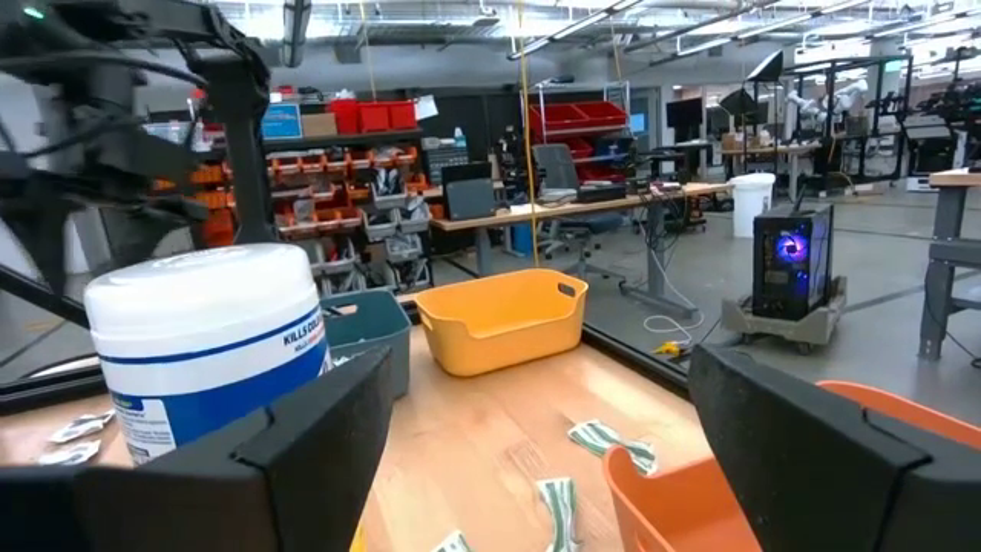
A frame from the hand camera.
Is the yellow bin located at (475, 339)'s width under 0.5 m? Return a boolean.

True

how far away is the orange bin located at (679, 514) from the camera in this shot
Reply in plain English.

The depth is 0.308 m.

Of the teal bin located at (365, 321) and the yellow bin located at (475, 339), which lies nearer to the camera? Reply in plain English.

the yellow bin

